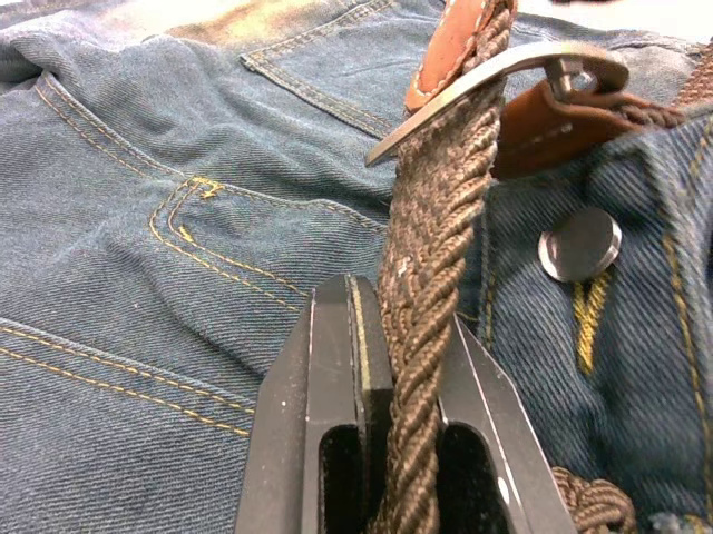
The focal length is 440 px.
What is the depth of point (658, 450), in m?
0.07
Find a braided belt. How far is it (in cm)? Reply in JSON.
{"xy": [428, 279], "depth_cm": 6.3}
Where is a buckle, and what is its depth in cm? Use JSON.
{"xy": [513, 62], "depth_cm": 6.7}
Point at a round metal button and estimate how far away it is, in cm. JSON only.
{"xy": [579, 243], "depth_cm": 8.6}
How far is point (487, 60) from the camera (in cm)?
6.8
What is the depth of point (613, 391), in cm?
7.8
